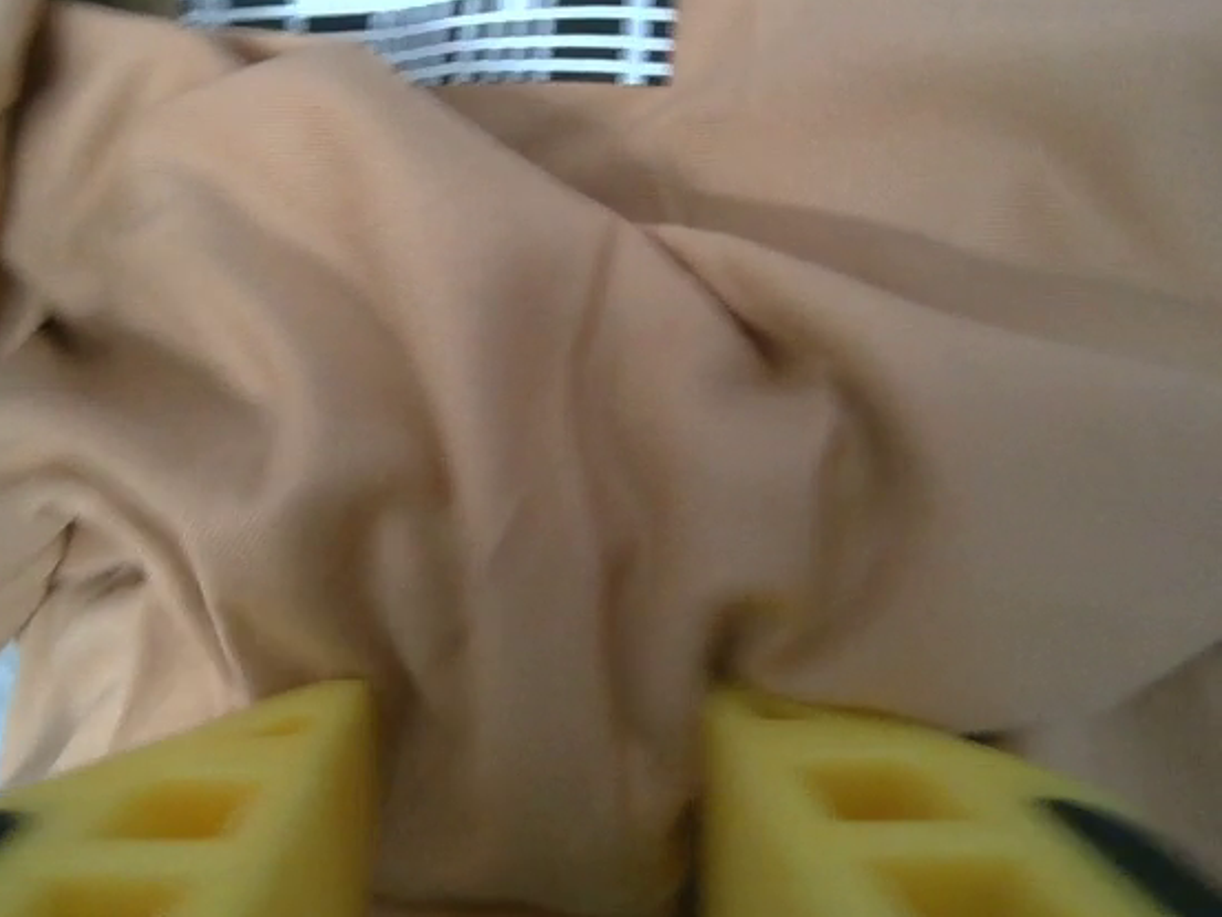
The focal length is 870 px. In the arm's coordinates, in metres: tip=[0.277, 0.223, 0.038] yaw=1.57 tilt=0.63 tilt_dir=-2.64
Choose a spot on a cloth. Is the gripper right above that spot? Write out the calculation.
Cloth: pixel (253, 365)
Going straight down, the gripper lands at: (527, 714)
Gap right in the image ≈ -0.025 m
Gap up in the image ≈ 0.038 m
Image right, in the arm's axes = (cos(yaw), sin(yaw)) = (cos(1.57), sin(1.57)) = (0.001, 1.000)
Image up, in the arm's axes = (-sin(yaw), cos(yaw)) = (-1.000, 0.001)
Move = gap right × image right + gap up × image up = -0.025 × (0.001, 1.000) + 0.038 × (-1.000, 0.001) = (-0.038, -0.025) m
New position = tip + move = (0.277, 0.223) + (-0.038, -0.025) = (0.239, 0.198) m
Distance to move = √((-0.038)² + (-0.025)²) = 0.045 m
Lined up (within 0.02 m)? 0.045 ≥ 0.02, so no
